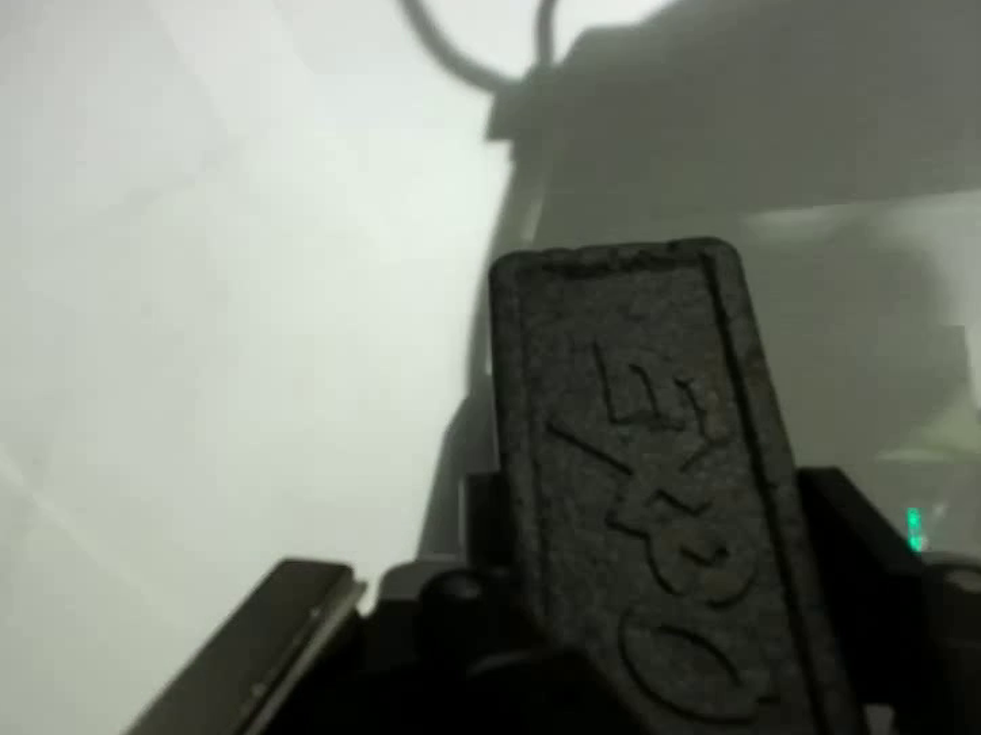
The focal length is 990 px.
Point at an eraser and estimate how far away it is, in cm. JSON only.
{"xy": [644, 473], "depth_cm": 15.8}
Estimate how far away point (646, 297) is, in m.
0.176
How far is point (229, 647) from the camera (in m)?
0.109
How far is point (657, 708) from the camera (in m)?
0.141
